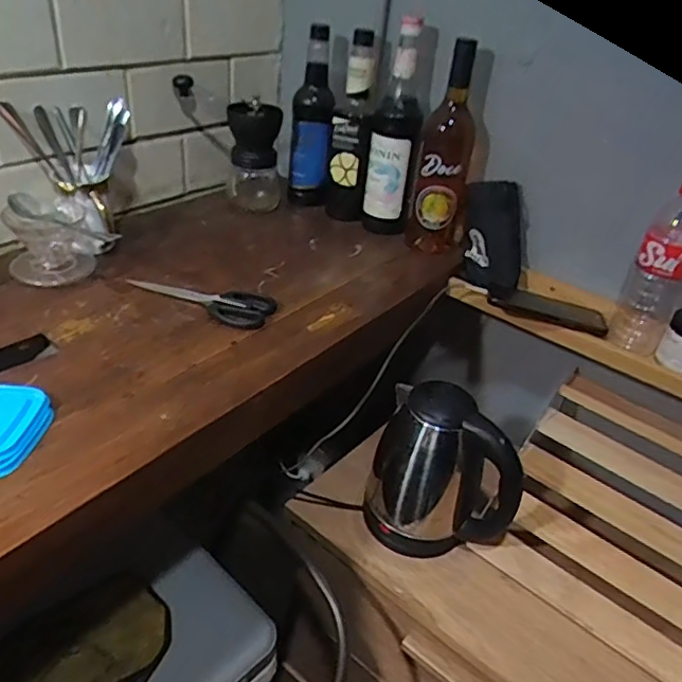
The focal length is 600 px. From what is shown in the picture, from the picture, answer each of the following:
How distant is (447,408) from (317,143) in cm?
46.7

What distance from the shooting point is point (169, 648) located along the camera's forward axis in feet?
2.184

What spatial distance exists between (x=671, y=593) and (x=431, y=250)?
0.570 meters

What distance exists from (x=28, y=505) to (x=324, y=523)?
18.84 inches

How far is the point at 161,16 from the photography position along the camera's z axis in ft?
2.696

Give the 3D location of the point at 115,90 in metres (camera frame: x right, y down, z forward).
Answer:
(-0.309, -0.344, 0.822)

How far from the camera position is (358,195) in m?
0.960

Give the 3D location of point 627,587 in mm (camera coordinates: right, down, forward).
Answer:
(375, 322, 784)

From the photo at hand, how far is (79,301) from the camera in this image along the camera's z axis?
2.373 ft

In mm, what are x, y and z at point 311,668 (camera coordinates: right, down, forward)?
(-50, 567, 1037)

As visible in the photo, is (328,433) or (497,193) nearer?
(497,193)

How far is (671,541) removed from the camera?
0.792 meters

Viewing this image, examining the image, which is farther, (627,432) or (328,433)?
(328,433)

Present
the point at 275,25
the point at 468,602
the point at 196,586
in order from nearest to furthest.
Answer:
the point at 196,586
the point at 468,602
the point at 275,25

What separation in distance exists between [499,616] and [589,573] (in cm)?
14.0

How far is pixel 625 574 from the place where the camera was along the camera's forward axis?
79.5 cm

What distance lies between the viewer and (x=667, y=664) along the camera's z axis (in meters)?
0.737

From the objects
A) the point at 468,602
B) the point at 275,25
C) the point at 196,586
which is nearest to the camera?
the point at 196,586

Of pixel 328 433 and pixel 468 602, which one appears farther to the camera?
pixel 328 433

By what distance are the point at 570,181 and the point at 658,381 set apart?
27.4cm

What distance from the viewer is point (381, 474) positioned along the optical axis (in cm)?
92.9

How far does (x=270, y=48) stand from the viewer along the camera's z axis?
101.2 centimetres

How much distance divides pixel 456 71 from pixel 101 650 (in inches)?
31.60
